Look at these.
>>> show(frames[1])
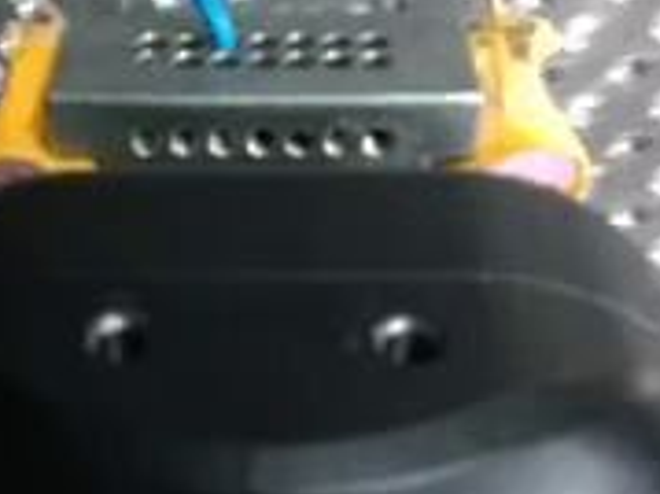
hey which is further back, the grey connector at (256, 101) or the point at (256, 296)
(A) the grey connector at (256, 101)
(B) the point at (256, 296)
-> (A) the grey connector at (256, 101)
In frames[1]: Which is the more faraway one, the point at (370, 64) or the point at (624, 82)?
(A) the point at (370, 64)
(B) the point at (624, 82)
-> (B) the point at (624, 82)
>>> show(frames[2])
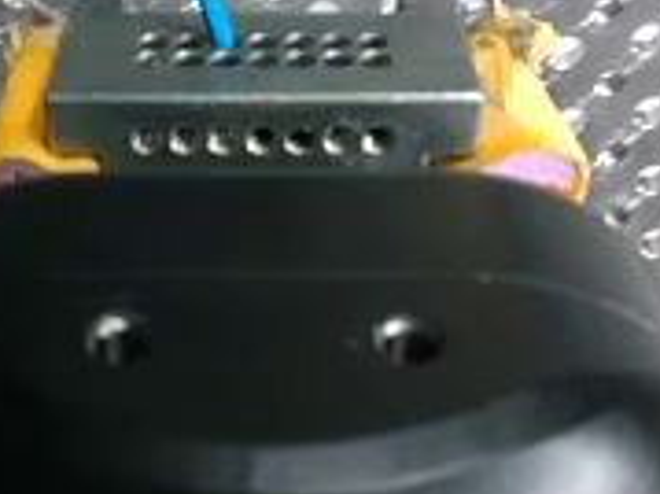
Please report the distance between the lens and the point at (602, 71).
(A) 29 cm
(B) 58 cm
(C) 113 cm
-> (A) 29 cm
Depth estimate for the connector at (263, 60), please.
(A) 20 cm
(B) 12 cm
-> (B) 12 cm
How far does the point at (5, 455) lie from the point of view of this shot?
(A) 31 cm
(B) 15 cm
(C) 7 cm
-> (C) 7 cm
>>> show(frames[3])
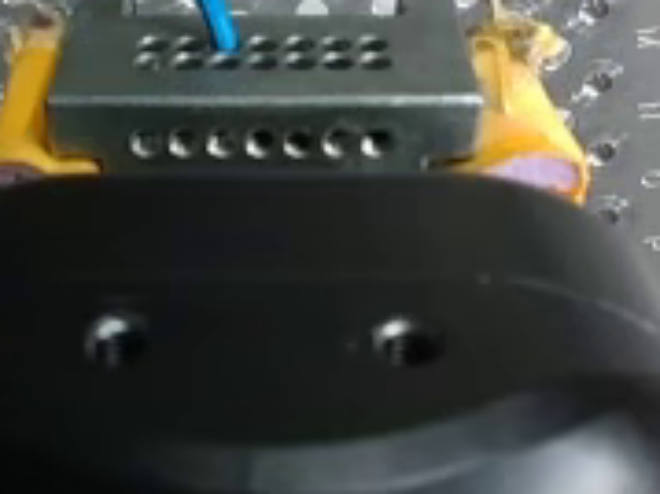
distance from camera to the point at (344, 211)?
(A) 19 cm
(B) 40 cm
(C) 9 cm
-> (C) 9 cm
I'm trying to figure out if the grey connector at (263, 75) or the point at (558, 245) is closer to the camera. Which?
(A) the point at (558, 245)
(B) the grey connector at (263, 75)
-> (A) the point at (558, 245)
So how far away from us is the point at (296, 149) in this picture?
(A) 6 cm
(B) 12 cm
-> (B) 12 cm
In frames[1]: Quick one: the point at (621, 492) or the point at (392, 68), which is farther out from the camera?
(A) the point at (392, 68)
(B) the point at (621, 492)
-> (A) the point at (392, 68)
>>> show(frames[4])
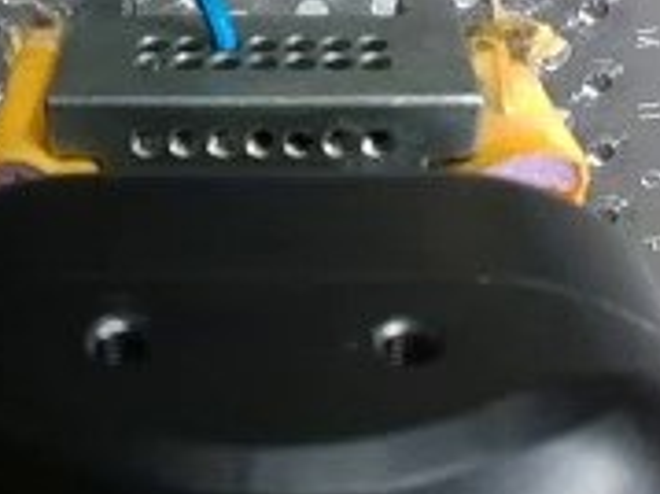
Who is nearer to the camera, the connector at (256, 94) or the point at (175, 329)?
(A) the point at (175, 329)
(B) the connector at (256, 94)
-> (A) the point at (175, 329)
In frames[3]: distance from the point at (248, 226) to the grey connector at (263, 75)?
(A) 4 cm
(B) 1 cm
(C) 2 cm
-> (A) 4 cm
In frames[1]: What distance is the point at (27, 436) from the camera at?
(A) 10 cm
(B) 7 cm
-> (B) 7 cm
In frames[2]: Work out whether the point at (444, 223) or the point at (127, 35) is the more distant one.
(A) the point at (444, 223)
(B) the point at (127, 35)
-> (B) the point at (127, 35)
